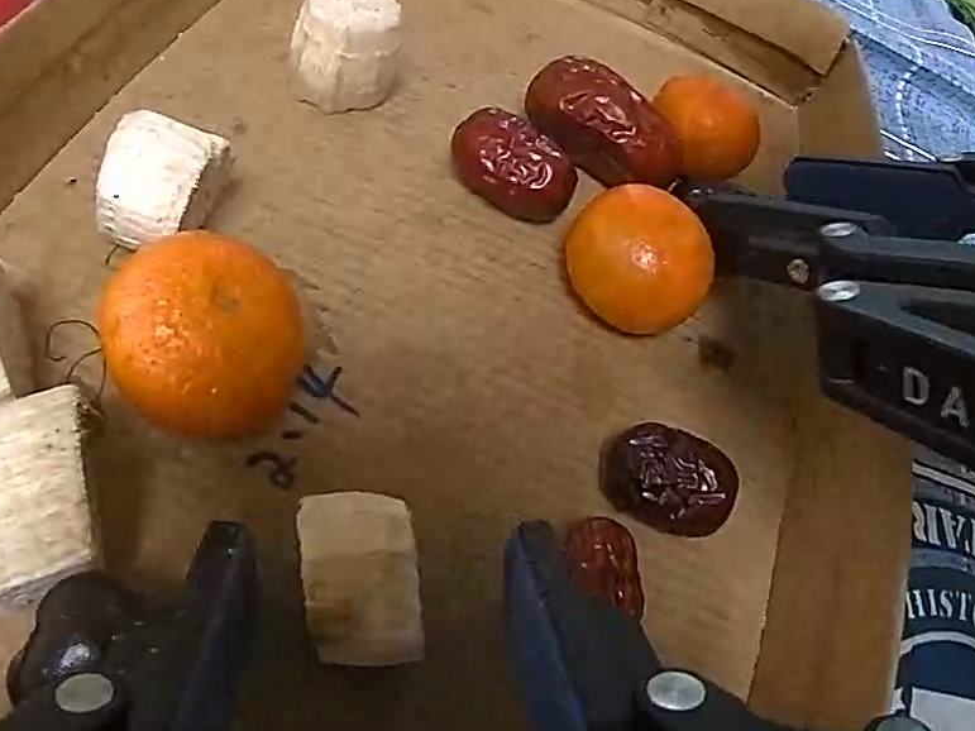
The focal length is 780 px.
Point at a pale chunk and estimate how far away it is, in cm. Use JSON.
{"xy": [361, 595], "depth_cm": 10.6}
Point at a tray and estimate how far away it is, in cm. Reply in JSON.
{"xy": [826, 587], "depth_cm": 12.7}
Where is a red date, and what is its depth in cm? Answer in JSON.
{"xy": [606, 563], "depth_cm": 12.6}
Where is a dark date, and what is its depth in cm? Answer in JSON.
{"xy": [62, 639], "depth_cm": 10.0}
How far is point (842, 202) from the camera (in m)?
0.168
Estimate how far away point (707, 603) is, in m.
0.139
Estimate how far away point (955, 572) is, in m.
0.150
